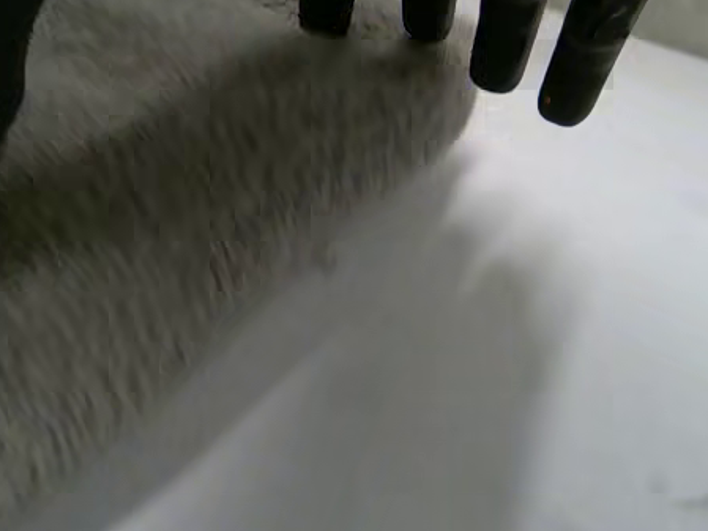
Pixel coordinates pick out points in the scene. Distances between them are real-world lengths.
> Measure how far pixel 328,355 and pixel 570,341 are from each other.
0.073 meters
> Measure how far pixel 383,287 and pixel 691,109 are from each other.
0.319 meters
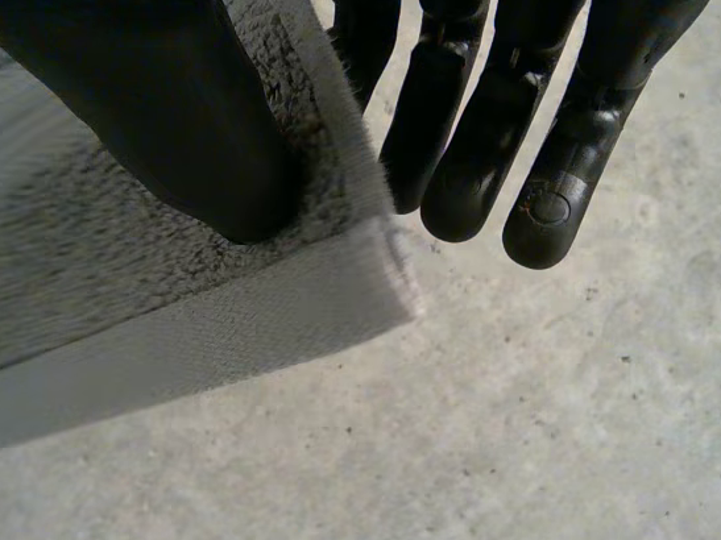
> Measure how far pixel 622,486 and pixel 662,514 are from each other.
0.078 meters
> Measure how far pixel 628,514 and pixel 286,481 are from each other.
0.444 meters
